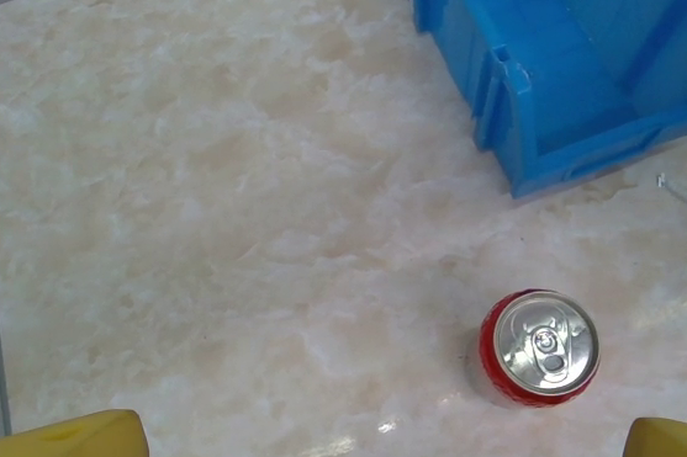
In gripper-forward terms, how far away is the bin located at [574, 62] from the tips? Answer in a sentence.

Only counting the approach direction, the bin located at [574, 62] is forward of the fingertip plane by 40.0 centimeters.

